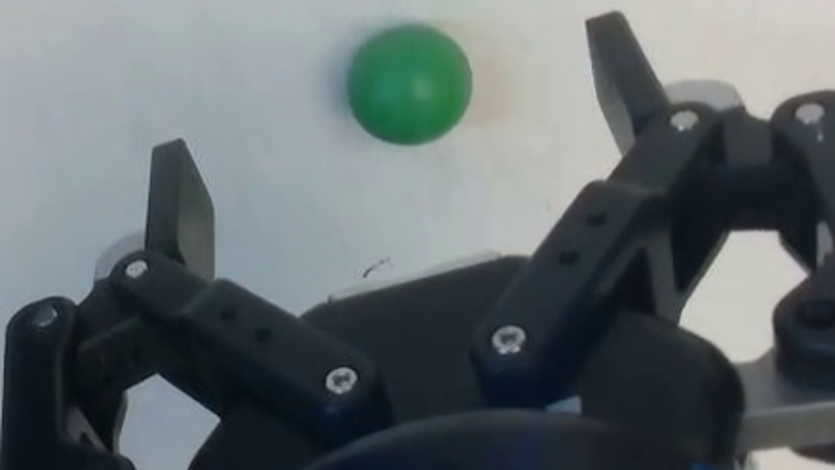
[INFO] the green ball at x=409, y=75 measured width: 1.7in
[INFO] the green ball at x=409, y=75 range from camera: 15.5in
